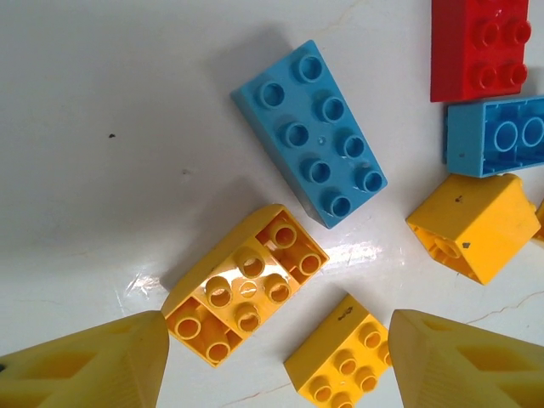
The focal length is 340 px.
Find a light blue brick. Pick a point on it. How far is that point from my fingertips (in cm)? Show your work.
Where the fingertips would meet: at (278, 327), depth ≈ 9.4 cm
Light blue brick: at (310, 132), depth ≈ 12.0 cm
Forward = object depth - fingertip depth = 12.0 - 9.4 = 2.6 cm
Right of the fingertips ≈ 1.2 cm
Down from the fingertips ≈ -6.1 cm
Total distance = √(forward² + right² + down²) = √(2.6² + 1.2² + (-6.1)²) = 6.7 cm
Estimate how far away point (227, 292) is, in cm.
12.4
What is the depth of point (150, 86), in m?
0.120
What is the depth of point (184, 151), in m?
0.129
